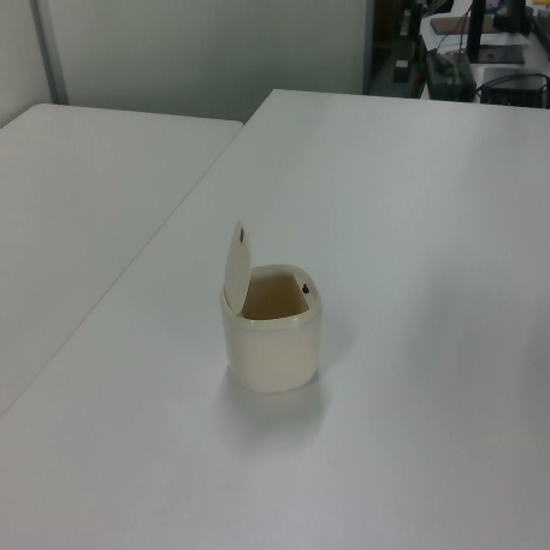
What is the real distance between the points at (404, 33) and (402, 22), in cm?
1.7
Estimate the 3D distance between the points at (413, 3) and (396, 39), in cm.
4.9
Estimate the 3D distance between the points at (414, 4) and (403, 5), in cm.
1.4
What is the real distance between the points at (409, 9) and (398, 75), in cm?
10.6
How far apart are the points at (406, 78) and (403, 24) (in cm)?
10.2
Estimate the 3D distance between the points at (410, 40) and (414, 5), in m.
0.046
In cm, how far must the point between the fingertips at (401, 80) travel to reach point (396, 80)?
1.0
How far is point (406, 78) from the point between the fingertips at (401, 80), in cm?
1.1
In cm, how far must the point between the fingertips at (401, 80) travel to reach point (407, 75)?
1.5
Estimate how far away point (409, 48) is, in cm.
100.1
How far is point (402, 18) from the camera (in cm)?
98.5
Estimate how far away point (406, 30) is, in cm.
98.0
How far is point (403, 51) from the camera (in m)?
1.010
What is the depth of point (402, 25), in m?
0.983
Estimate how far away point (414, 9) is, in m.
0.978
